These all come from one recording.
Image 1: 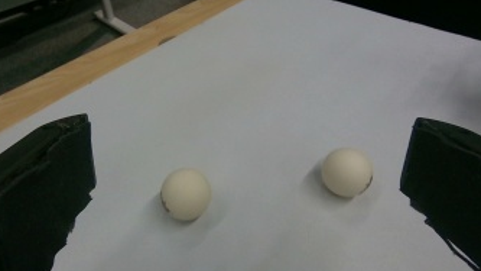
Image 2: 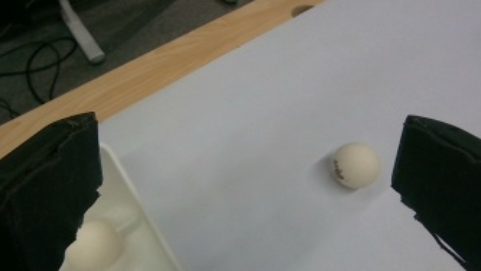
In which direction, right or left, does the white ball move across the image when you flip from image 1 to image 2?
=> right
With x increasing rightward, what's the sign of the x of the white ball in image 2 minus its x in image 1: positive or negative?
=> positive
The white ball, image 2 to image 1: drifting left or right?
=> left
